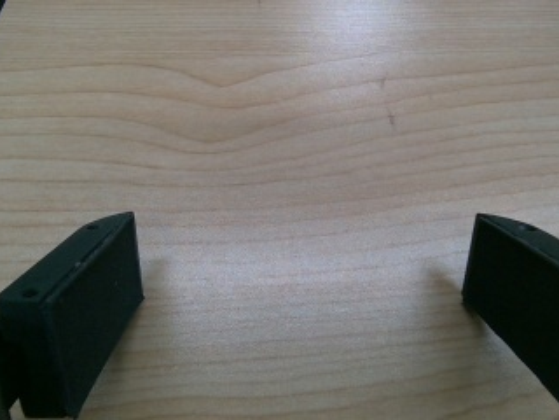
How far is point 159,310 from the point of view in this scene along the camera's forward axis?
0.10 meters

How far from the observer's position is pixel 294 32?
0.497ft

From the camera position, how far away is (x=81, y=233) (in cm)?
7.6

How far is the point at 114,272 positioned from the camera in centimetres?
7.6

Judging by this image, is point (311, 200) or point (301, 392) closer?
point (301, 392)

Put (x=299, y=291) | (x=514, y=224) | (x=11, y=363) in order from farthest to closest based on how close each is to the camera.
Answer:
1. (x=299, y=291)
2. (x=514, y=224)
3. (x=11, y=363)

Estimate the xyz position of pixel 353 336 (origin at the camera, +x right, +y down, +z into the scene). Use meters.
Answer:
(0.019, 0.033, 0.098)

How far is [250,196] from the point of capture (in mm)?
117

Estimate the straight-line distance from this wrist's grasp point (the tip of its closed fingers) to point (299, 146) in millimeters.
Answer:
31

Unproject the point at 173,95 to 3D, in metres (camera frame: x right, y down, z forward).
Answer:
(-0.038, -0.041, 0.135)

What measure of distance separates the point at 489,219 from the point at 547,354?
2.8 cm

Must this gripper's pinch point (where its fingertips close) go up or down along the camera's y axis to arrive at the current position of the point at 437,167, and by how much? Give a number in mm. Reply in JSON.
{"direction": "up", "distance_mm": 21}

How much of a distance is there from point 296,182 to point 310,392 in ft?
0.20

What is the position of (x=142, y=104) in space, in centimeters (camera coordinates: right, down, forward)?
(-4.9, -3.7, 13.3)

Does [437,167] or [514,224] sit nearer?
[514,224]

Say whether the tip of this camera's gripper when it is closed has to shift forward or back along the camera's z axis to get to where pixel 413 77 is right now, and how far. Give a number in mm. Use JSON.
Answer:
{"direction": "forward", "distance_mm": 27}

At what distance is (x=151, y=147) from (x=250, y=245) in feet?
0.16

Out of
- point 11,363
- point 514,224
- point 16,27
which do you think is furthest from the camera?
point 16,27

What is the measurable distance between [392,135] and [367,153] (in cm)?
1.2

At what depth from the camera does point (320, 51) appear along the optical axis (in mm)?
146

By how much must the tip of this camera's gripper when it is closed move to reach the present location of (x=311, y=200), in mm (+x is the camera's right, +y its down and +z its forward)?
(3, -10, 3)

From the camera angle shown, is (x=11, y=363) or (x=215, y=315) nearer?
(x=11, y=363)

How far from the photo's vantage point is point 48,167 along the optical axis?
120 mm

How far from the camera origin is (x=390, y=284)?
0.344 feet

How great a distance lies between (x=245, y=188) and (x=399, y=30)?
0.10 meters

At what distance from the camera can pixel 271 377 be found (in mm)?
93

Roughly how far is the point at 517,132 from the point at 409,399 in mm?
96
